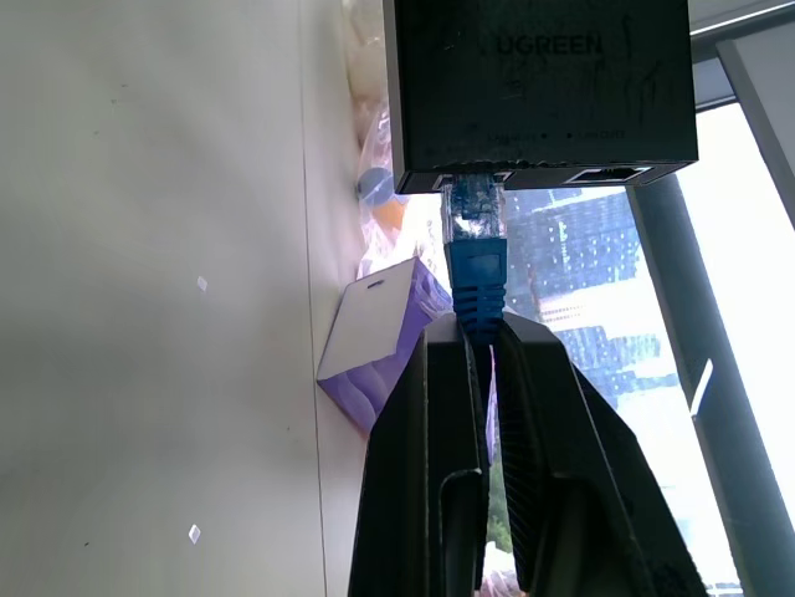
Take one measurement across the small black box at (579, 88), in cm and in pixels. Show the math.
Real size ≈ 5.3 cm
Edges: (390, 97), (694, 83)
Size in the image = sqrt((694 - 390)^2 + (97 - 83)^2) = 304 px
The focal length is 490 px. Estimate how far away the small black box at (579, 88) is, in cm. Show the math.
Depth = focal length * real size / size in the image = 490 * 5.3 / 304 = 8.5 cm
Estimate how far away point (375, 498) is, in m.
0.061
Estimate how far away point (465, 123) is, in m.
0.083
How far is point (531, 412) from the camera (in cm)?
6.6
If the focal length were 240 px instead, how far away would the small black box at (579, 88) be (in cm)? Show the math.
Depth = focal length * real size / size in the image = 240 * 5.3 / 304 = 4.2 cm
